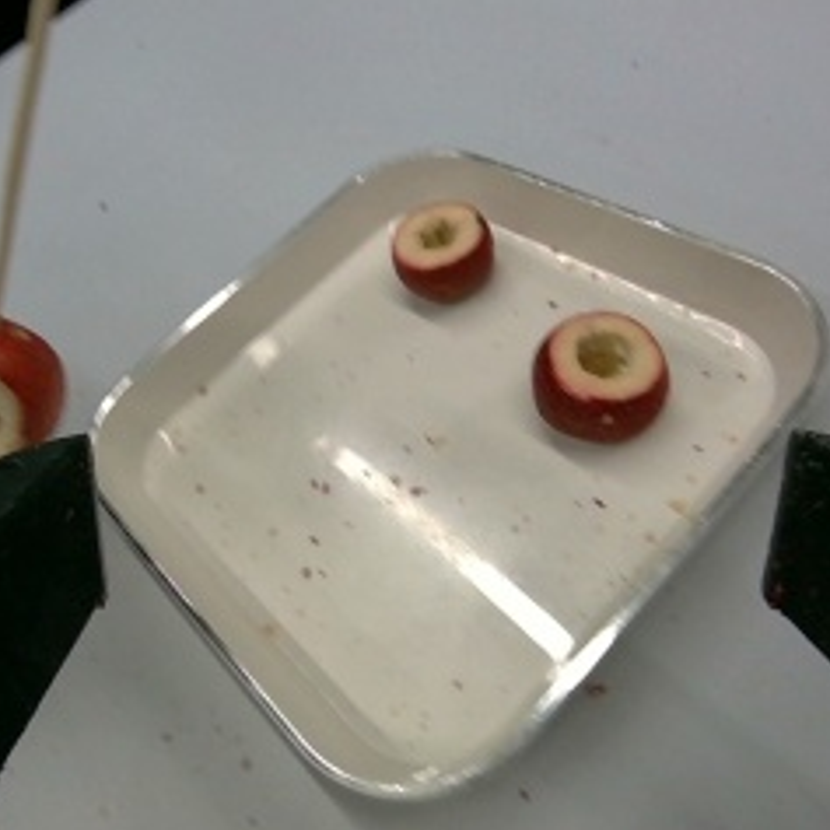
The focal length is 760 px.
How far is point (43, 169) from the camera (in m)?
0.362
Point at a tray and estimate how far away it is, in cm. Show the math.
Pixel: (744, 271)
Endpoints: (227, 659), (661, 226)
Size in pixels = √((661 − 227)² + (659 − 226)²) = 613 px
Physical size ≈ 15.1 cm
Depth = focal length × physical size / size in pixels = 760 × 15.1 / 613 = 18.7 cm
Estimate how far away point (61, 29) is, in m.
0.463
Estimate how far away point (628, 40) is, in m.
0.276
